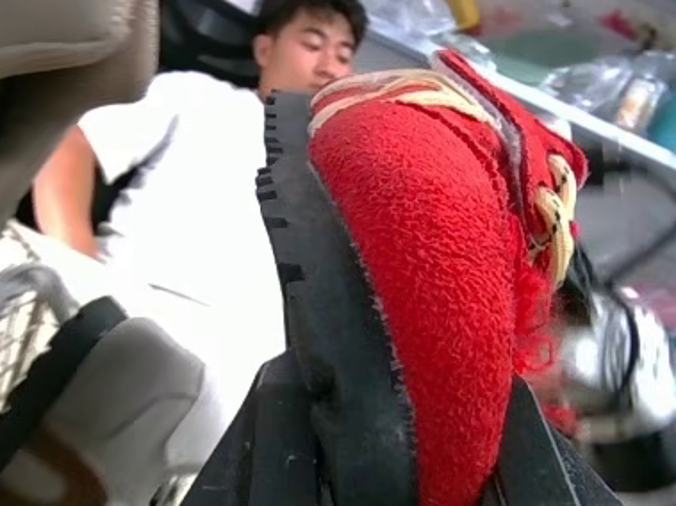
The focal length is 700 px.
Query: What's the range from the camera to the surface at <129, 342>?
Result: 8.1 in
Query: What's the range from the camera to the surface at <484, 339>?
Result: 2.6 in
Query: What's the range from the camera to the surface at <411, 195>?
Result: 2.9 in
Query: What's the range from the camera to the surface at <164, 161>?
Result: 42.7 in
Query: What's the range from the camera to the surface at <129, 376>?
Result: 7.9 in
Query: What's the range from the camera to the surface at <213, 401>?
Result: 8.2 in
